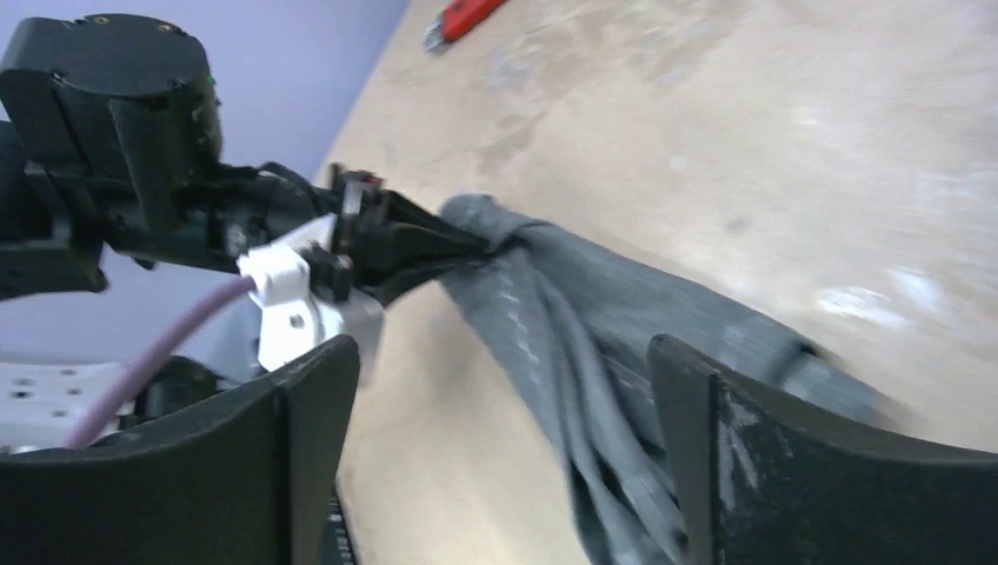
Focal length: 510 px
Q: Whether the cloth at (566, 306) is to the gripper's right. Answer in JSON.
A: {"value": true}
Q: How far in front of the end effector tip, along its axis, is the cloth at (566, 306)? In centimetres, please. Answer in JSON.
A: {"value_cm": 9}
